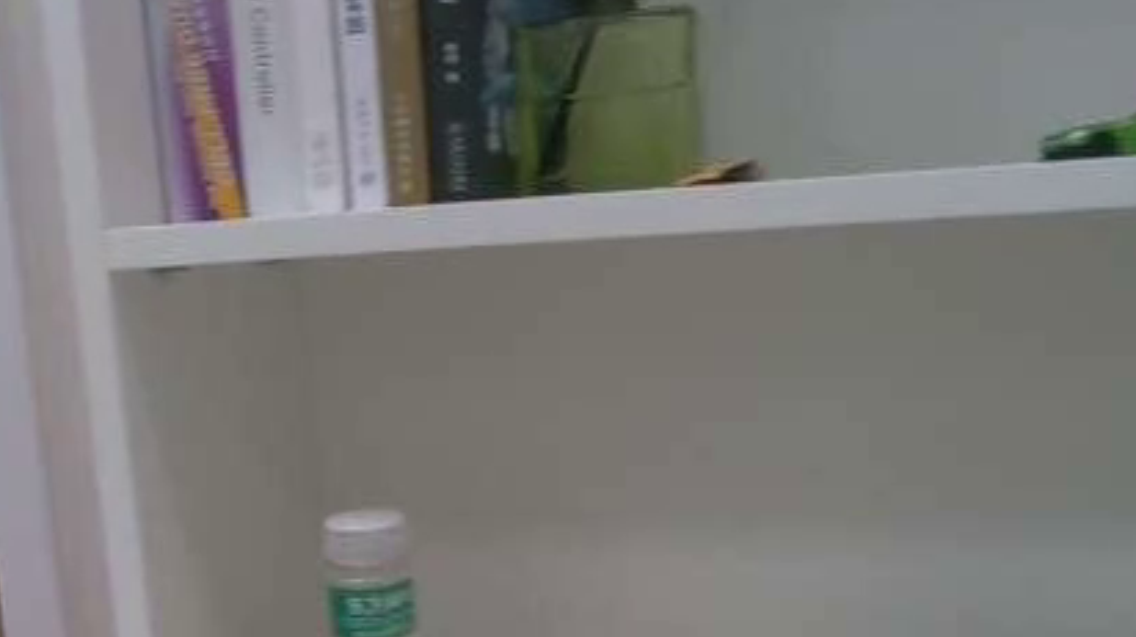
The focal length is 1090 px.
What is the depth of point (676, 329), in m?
0.669
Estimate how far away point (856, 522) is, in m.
0.666
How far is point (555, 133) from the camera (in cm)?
54.5
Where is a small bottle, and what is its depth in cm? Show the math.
Pixel: (605, 75)
Opposite edges: (520, 76), (693, 68)
Size in pixels = √((693 − 520)² + (76 − 68)²) = 173 px
Actual size ≈ 8.5 cm
Depth = focal length × actual size ÷ size in pixels = 1090 × 8.5 ÷ 173 = 53.6 cm
